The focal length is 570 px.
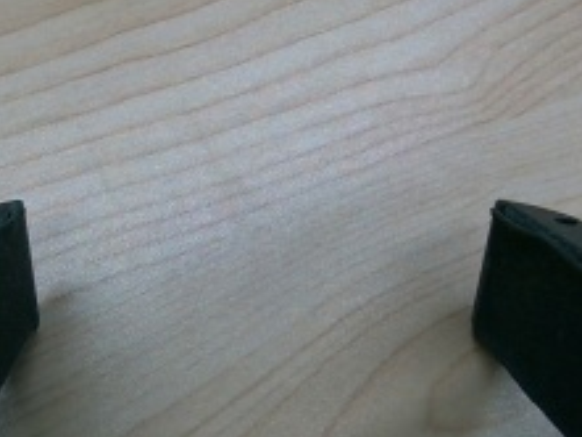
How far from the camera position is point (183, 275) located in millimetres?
103

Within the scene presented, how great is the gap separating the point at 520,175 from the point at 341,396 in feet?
0.194

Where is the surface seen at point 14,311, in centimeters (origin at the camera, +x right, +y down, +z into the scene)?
(-4.2, 1.4, 8.1)

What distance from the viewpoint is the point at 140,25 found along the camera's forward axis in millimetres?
128

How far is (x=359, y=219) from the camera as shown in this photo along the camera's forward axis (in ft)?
0.369

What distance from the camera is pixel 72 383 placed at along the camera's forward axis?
91mm

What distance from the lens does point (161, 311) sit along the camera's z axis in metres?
0.099

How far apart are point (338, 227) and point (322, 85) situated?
0.034 m

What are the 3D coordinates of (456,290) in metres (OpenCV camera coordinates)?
(0.030, 0.013, 0.108)

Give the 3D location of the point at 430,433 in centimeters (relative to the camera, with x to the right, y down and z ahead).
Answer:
(2.3, 3.6, 9.6)

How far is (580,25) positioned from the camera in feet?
0.471

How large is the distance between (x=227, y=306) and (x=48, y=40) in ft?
0.241

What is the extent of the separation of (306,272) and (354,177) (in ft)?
0.075

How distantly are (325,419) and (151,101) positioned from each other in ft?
0.237

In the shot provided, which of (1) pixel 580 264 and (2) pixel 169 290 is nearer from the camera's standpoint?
(1) pixel 580 264

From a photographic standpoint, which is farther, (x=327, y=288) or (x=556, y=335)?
(x=327, y=288)

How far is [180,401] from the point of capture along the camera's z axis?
92 millimetres

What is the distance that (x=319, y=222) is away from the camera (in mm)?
111

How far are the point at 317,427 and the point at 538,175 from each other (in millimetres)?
68

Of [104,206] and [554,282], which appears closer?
[554,282]

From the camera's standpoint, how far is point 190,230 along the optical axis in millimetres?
107
